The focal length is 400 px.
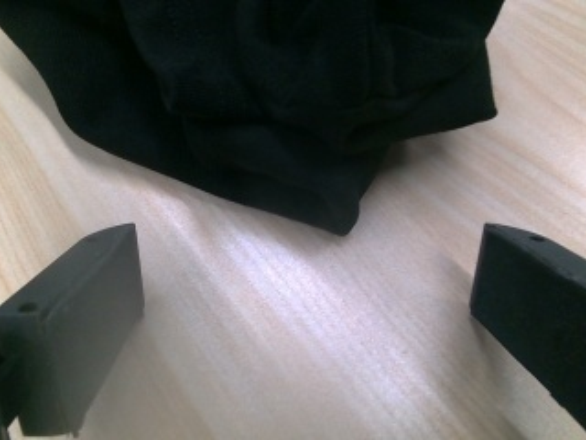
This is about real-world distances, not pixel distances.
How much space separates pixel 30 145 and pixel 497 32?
172 mm

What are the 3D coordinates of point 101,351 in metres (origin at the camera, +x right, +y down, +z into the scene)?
(-0.035, 0.024, 0.071)

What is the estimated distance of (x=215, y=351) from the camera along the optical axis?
96 mm

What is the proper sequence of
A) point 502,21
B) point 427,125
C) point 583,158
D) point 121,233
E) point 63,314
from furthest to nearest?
point 502,21 → point 583,158 → point 427,125 → point 121,233 → point 63,314

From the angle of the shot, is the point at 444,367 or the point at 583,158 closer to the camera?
the point at 444,367

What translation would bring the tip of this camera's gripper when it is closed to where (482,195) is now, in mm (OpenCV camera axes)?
(54, -16, 8)

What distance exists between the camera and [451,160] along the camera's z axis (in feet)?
0.413

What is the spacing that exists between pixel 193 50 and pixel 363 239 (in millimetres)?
65

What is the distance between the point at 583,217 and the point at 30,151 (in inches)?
6.61

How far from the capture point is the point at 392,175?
12.3cm

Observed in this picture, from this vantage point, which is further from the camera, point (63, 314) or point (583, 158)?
point (583, 158)

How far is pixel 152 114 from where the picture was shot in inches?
4.68

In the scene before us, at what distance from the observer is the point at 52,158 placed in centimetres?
12.0

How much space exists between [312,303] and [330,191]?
0.029 metres

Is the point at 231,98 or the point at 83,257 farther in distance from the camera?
the point at 231,98

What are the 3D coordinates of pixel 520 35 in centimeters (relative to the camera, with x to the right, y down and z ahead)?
(8.5, -6.9, 15.4)

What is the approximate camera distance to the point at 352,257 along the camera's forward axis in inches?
4.31

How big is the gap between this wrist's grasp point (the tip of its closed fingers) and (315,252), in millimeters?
5

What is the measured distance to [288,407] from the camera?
0.091 m

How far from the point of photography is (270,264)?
0.353ft

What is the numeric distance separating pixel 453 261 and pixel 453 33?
0.188ft

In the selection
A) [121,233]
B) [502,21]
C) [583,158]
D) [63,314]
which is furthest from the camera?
[502,21]

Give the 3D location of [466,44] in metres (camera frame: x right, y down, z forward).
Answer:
(0.040, -0.040, 0.094)

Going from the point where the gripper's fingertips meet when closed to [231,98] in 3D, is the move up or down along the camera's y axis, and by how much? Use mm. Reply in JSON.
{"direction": "up", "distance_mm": 37}

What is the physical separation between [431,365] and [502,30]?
0.130 meters

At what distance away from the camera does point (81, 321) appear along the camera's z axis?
0.064m

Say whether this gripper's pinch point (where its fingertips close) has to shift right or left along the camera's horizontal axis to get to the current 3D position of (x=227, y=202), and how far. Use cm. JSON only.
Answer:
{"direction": "left", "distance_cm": 2.1}
